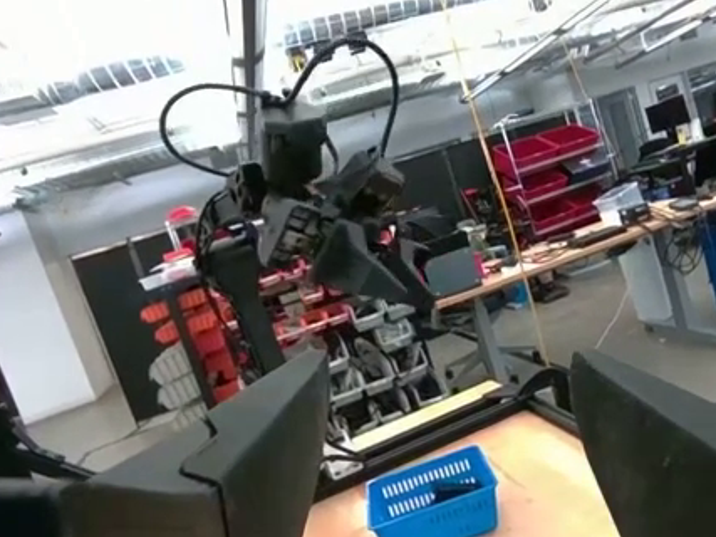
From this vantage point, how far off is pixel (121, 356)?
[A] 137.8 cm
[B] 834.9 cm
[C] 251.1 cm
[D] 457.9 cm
[D] 457.9 cm
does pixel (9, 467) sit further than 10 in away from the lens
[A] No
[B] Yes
[B] Yes
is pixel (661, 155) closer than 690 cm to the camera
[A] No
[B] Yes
[B] Yes
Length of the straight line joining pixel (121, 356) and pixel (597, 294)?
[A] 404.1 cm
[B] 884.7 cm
[A] 404.1 cm
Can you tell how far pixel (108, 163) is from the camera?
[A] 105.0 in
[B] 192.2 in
[B] 192.2 in
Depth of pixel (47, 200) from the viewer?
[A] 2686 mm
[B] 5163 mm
[B] 5163 mm
